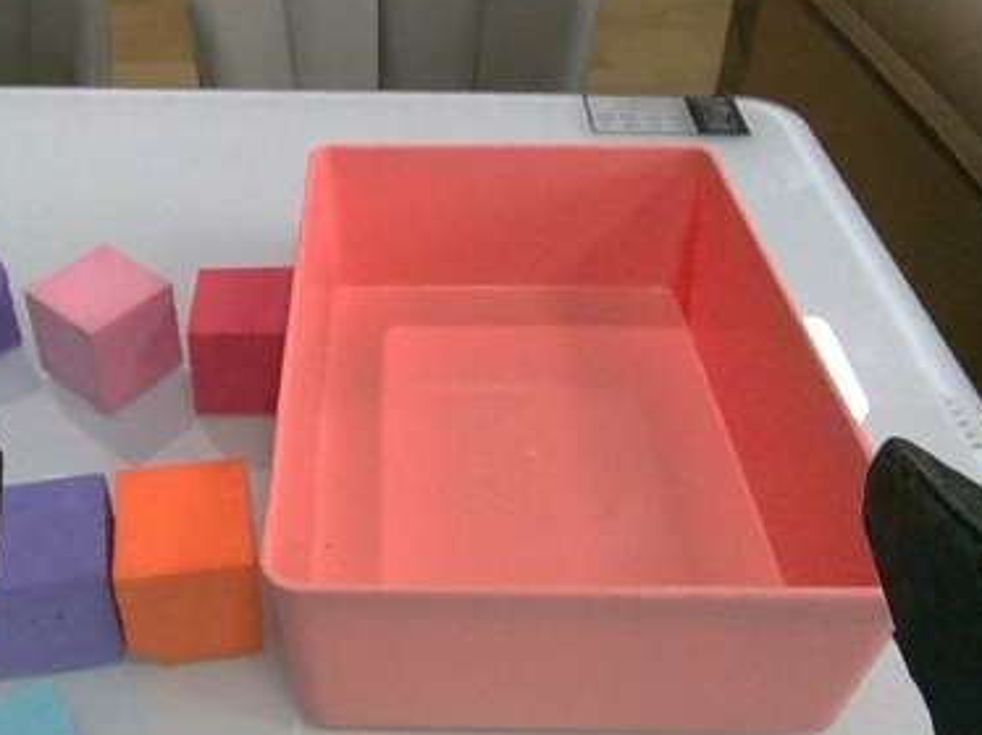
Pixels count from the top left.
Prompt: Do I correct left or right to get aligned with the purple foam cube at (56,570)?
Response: left

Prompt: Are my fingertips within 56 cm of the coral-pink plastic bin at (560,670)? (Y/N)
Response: Y

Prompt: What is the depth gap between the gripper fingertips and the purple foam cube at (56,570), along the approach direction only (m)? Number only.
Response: 0.224

